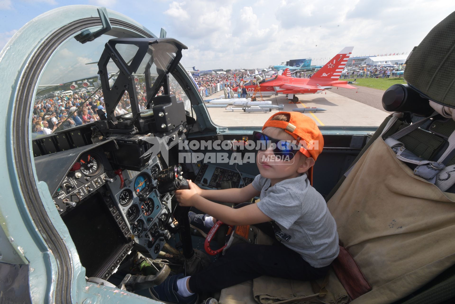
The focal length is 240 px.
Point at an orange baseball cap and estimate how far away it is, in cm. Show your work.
Pixel: (301, 134)
Endpoints: (279, 111), (319, 153)
Span in the image = √((319 − 279)² + (153 − 111)²) = 58 px
Physical span ≈ 17.1 cm
Depth = focal length × physical span ÷ span in the image = 240 × 17.1 ÷ 58 = 70.8 cm
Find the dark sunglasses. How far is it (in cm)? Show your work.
Pixel: (277, 145)
Endpoints: (253, 138), (310, 156)
Span in the image = √((310 − 253)² + (156 − 138)²) = 60 px
Physical span ≈ 17.9 cm
Depth = focal length × physical span ÷ span in the image = 240 × 17.9 ÷ 60 = 71.6 cm
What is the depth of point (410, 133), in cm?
83.4
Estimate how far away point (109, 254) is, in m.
0.911
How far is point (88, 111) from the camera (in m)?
1.008
